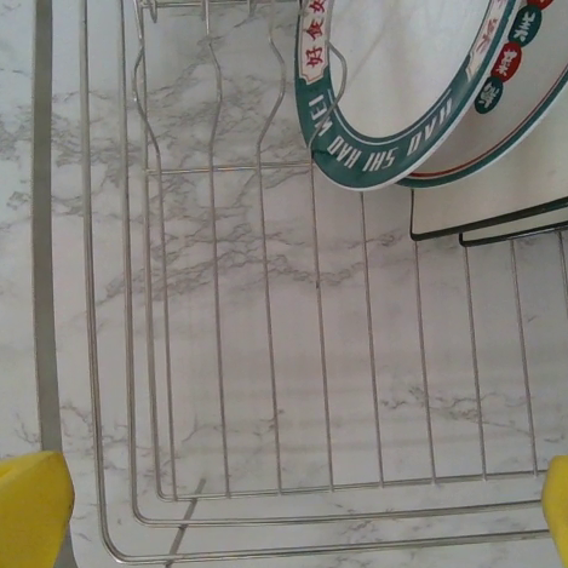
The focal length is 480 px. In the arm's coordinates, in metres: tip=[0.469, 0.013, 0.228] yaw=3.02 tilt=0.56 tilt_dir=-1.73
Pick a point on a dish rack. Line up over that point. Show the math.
Dish rack: at (331, 469)
Spot straight below the gripper: (301, 394)
Error right in the picture ≈ 0.019 m
Error up in the picture ≈ -0.046 m
Picture right, in the arm's axes = (cos(yaw), sin(yaw)) = (cos(3.02), sin(3.02)) = (-0.993, 0.121)
Picture up, in the arm's axes = (-sin(yaw), cos(yaw)) = (-0.121, -0.993)
Move = error right × picture right + error up × picture up = 0.019 × (-0.993, 0.121) + (-0.046) × (-0.121, -0.993) = (-0.013, 0.048) m
New position = tip + move = (0.469, 0.013) + (-0.013, 0.048) = (0.456, 0.061) m
Length of the move = √((-0.013)² + 0.048²) = 0.050 m
Lined up before moving (within 0.02 m)? 0.050 ≥ 0.02, so no
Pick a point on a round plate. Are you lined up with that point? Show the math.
Round plate: at (419, 57)
Spot straight below the gripper: (301, 394)
Error right in the picture ≈ 0.054 m
Error up in the picture ≈ 0.161 m
Picture right, in the arm's axes = (cos(yaw), sin(yaw)) = (cos(3.02), sin(3.02)) = (-0.993, 0.121)
Picture up, in the arm's axes = (-sin(yaw), cos(yaw)) = (-0.121, -0.993)
Move = error right × picture right + error up × picture up = 0.054 × (-0.993, 0.121) + 0.161 × (-0.121, -0.993) = (-0.073, -0.153) m
New position = tip + move = (0.469, 0.013) + (-0.073, -0.153) = (0.396, -0.140) m
Length of the move = √((-0.073)² + (-0.153)²) = 0.170 m
Lined up (within 0.02 m)? 0.170 ≥ 0.02, so no
